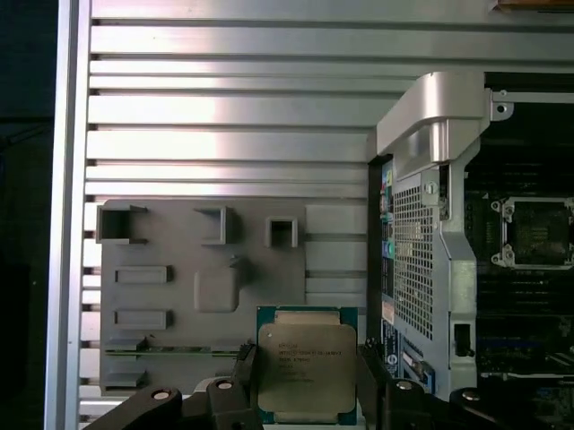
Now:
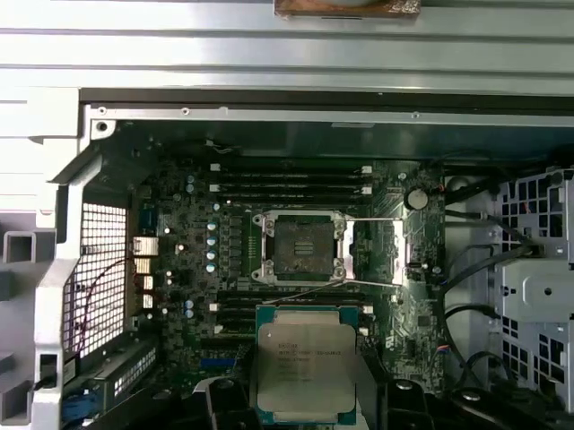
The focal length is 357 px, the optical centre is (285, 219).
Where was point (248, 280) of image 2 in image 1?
[487, 264]
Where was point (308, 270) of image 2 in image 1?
[545, 254]
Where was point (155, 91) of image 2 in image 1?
[555, 76]
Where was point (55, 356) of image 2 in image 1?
[467, 326]
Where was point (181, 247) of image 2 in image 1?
hidden
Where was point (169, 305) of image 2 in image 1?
hidden
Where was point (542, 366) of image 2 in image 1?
out of view
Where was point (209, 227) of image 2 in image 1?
hidden
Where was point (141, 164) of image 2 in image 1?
hidden
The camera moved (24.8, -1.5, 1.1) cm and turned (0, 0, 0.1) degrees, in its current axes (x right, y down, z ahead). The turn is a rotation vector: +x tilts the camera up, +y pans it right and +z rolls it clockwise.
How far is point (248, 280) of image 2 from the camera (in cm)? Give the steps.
Match in image 1: (487, 264)
Lens distortion: small
Without the rotation = (487, 264) rotated by (0, 0, -0.1) degrees = (487, 264)
Shift in x = 487 - 248 = 239 px
Pixels from centre = 487 - 285 = 202 px
Depth = (focal length * move right - pixels from centre * move ahead) / shift = (357 * 24.8 - 202 * 1.1) / 239 = (8853.6 - 222.2) / 239 = 8631.4 / 239 = 36.1 cm
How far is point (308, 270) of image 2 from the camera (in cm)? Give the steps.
Match in image 1: (545, 254)
Lens distortion: small
Without the rotation = (545, 254) rotated by (0, 0, -0.1) degrees = (545, 254)
Shift in x = 545 - 308 = 237 px
Pixels from centre = 545 - 285 = 260 px
Depth = (focal length * move right - pixels from centre * move ahead) / shift = (357 * 24.8 - 260 * 1.1) / 237 = (8853.6 - 286) / 237 = 8567.6 / 237 = 36.2 cm
